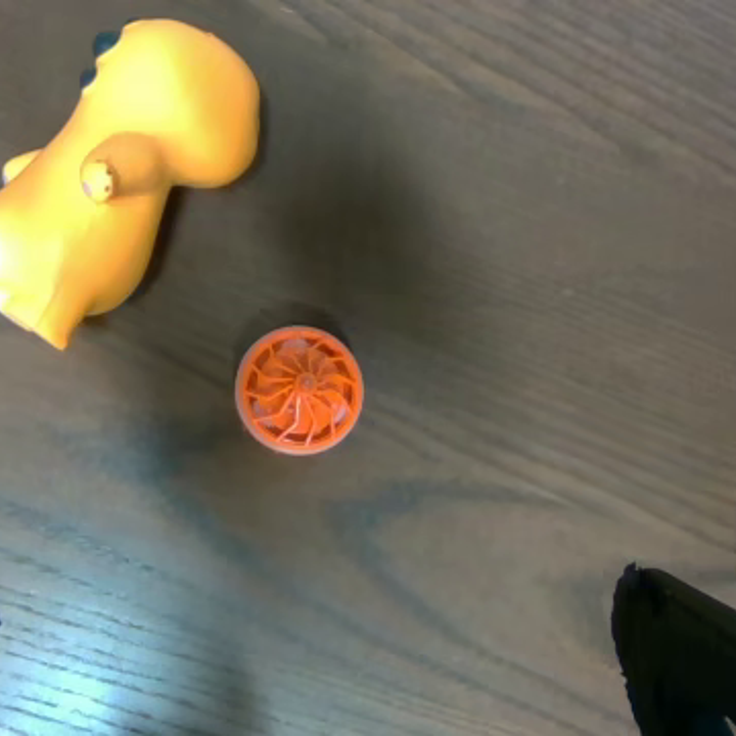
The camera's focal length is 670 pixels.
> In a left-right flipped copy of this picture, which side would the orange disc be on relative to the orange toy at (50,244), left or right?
Left.
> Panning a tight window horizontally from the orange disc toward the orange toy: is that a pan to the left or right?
Left.
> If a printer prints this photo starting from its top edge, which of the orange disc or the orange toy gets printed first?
The orange toy.
